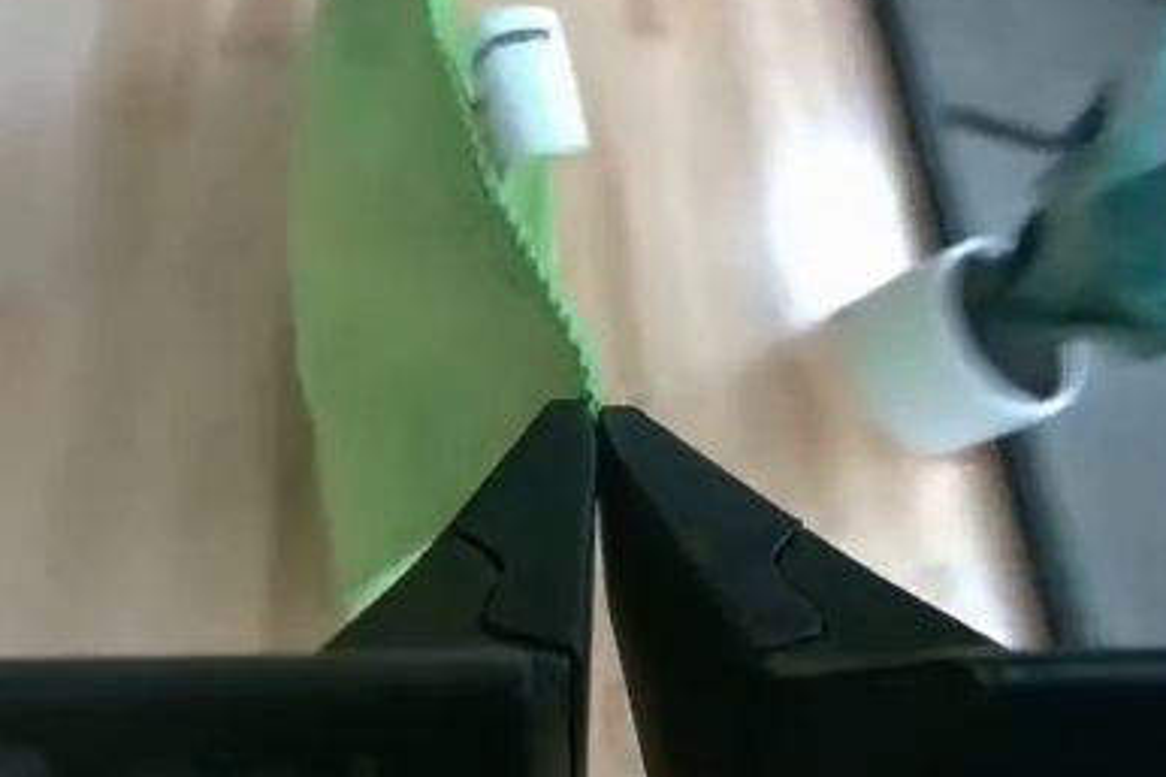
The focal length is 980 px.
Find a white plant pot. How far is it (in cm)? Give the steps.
Location: (946, 403)
Edge pixels: (915, 266), (1006, 434)
Apparent span = √((1006 - 915)² + (434 - 266)²) = 191 px
Real span ≈ 9.5 cm
Distance from the camera = focal length · real span / apparent span = 980 · 9.5 / 191 = 48.7 cm
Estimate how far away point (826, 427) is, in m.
0.512
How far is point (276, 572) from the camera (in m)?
0.362
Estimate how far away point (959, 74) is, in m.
2.438
